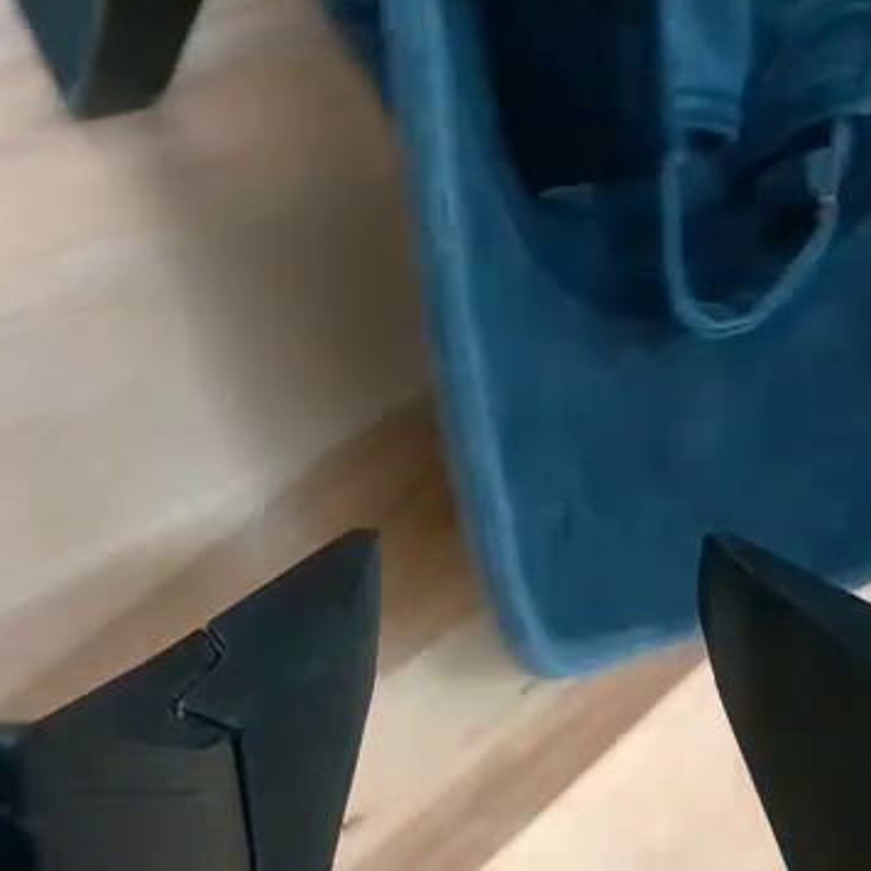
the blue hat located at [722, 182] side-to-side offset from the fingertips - right: 5.0 cm
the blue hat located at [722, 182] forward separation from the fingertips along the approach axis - 9.7 cm
